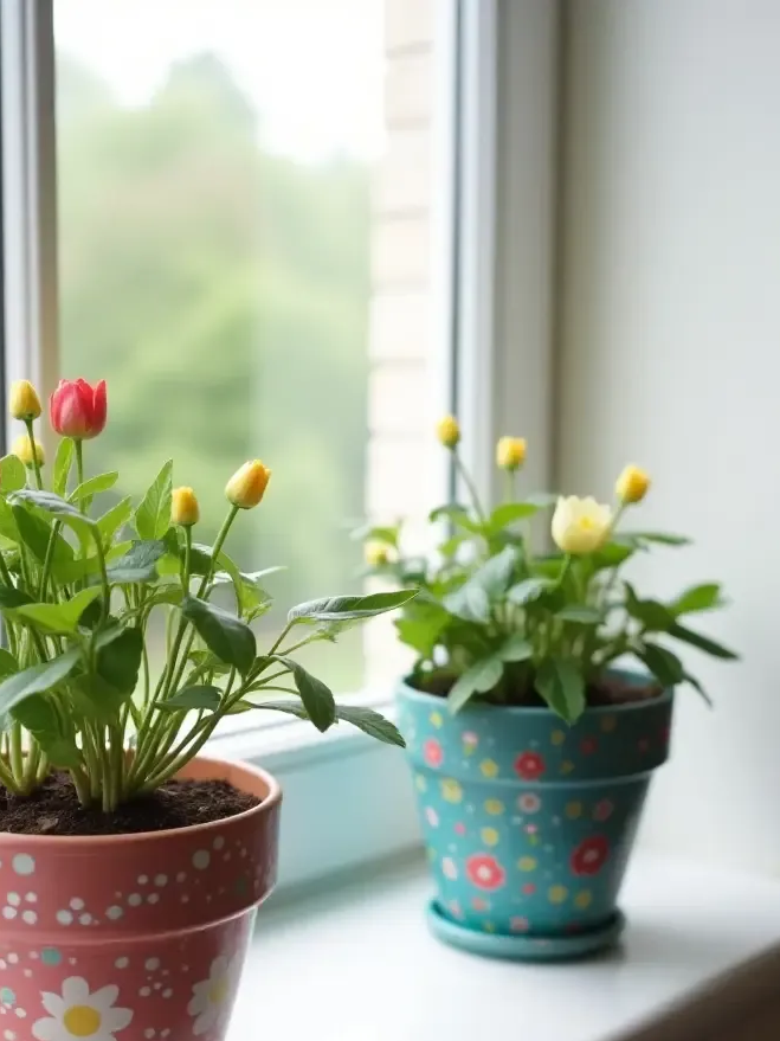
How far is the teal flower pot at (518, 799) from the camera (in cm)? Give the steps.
Edges: (536, 707), (536, 960)
True span ≈ 16.7 cm
Span in pixels = 960 − 707 = 253 px
Focal length ≈ 1370 px
Depth = focal length × true span ÷ span in pixels = 1370 × 16.7 ÷ 253 = 90.4 cm
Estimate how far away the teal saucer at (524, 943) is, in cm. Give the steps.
Edges: (429, 927), (619, 938)
True span ≈ 12.9 cm
Span in pixels = √((619 − 429)² + (938 − 927)²) = 190 px
Depth = focal length × true span ÷ span in pixels = 1370 × 12.9 ÷ 190 = 93.0 cm
